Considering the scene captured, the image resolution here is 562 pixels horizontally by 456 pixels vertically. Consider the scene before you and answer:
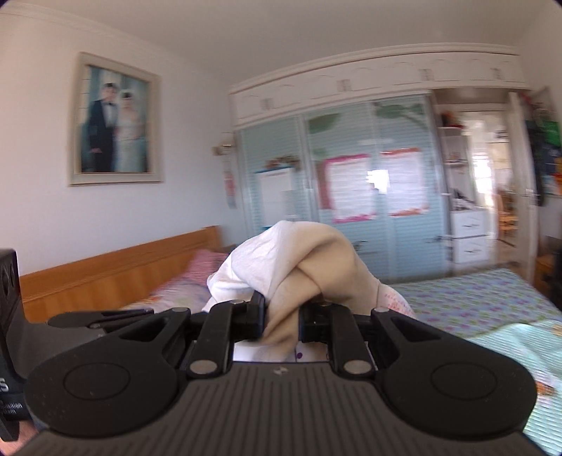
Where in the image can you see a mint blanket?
[527,354]

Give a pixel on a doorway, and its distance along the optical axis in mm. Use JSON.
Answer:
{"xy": [492, 196], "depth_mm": 2267}

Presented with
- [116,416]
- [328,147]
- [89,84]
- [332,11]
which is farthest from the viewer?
[328,147]

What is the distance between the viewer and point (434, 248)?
219.8 centimetres

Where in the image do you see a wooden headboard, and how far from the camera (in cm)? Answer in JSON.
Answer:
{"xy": [116, 274], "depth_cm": 119.4}

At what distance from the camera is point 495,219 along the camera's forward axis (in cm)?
228.1

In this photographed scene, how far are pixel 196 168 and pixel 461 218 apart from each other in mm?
2420

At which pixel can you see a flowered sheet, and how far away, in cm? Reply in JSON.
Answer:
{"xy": [474, 302], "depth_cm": 119.0}

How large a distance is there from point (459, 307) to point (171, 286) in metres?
1.69

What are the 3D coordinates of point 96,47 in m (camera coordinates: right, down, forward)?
(-1.261, -1.229, 1.105)

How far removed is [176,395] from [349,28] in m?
2.44

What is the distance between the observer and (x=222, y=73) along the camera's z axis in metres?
2.28

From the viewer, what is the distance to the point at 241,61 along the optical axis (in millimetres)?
2138

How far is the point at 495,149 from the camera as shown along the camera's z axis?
2.19 metres

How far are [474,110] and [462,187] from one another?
86.9 centimetres

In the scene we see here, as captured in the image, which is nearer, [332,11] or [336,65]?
[332,11]

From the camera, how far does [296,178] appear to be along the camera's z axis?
2.62 m

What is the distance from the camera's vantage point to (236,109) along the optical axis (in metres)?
2.72

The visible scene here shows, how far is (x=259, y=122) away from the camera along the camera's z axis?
2691 millimetres

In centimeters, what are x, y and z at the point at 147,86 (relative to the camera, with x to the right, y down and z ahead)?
(-102.0, -108.5, 158.4)

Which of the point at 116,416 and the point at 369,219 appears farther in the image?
the point at 369,219
